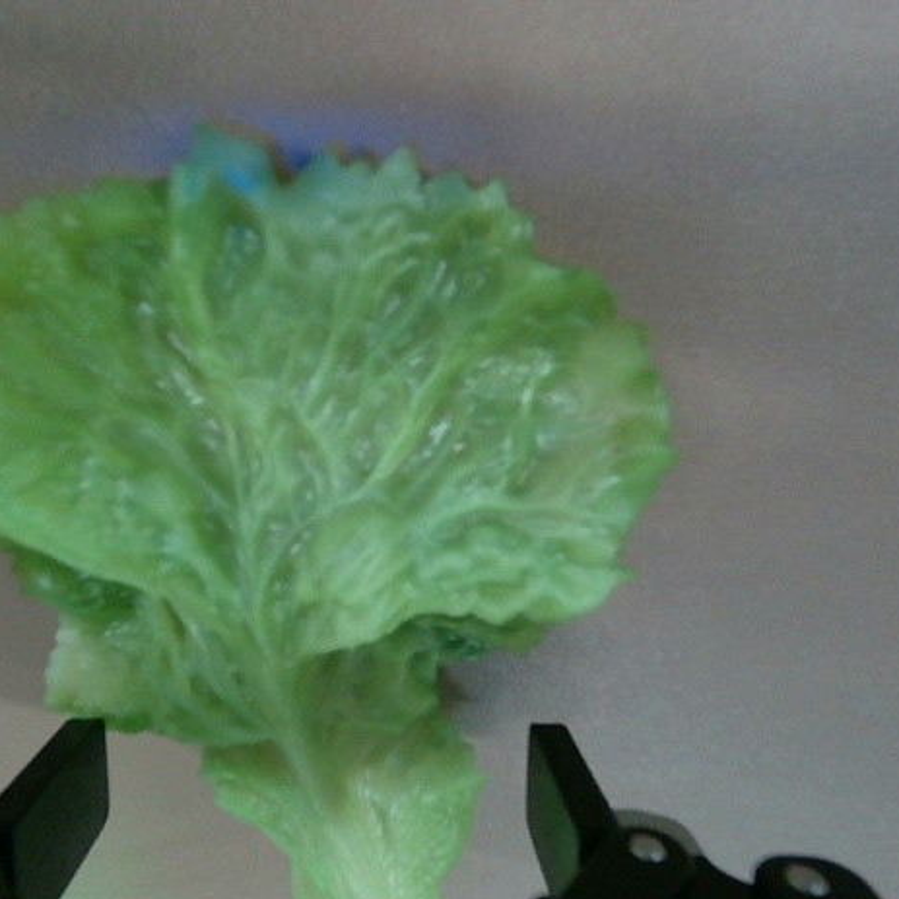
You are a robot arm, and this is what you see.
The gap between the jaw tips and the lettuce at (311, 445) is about 0.086 metres.
